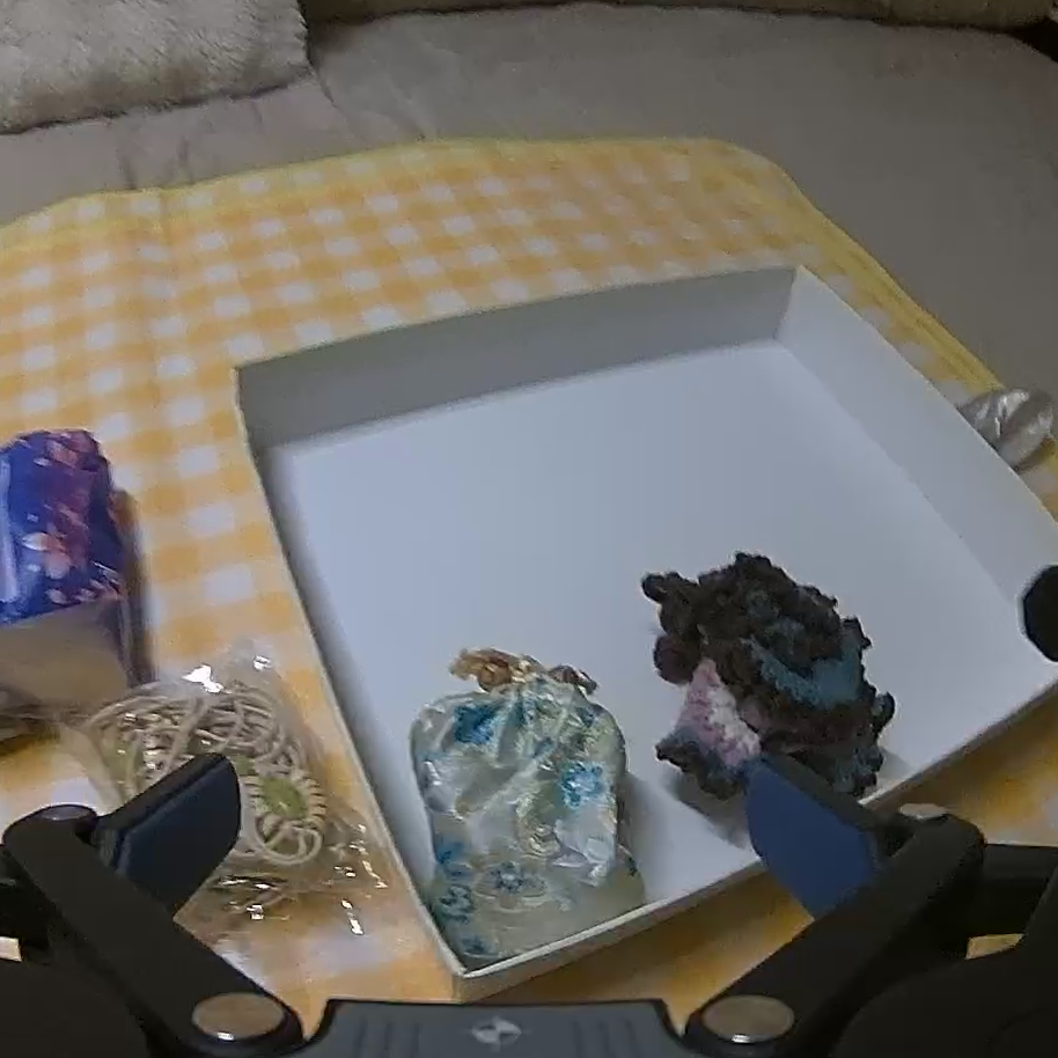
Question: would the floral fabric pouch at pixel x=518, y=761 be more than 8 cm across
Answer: No.

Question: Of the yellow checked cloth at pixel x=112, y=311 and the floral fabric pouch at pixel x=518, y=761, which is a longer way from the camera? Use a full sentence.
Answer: Measured from the camera, the farther of the yellow checked cloth at pixel x=112, y=311 and the floral fabric pouch at pixel x=518, y=761 is the yellow checked cloth.

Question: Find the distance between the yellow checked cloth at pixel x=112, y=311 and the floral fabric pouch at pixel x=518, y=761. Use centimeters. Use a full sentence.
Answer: A string stretched from the yellow checked cloth at pixel x=112, y=311 to the floral fabric pouch at pixel x=518, y=761 would measure 36.6 cm.

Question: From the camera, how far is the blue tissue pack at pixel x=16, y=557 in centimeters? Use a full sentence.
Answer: Relative to the camera, the blue tissue pack at pixel x=16, y=557 sits at a depth of 26.7 cm.

